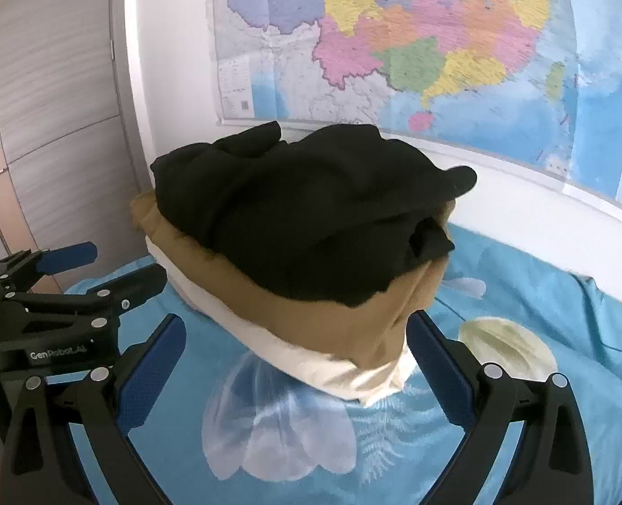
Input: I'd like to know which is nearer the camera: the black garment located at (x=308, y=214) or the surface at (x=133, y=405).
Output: the surface at (x=133, y=405)
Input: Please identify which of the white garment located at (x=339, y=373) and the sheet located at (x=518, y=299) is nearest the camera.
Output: the white garment
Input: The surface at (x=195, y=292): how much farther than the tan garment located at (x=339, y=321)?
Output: 0.067 m
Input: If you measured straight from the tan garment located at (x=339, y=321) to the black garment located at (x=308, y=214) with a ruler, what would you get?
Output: 0.066 m
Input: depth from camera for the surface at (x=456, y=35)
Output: 0.184 m
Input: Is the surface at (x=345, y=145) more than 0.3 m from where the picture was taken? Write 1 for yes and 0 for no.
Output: 0
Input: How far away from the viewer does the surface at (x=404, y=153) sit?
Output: 0.223 m
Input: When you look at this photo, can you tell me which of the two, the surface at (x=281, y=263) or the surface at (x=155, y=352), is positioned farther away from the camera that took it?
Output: the surface at (x=281, y=263)
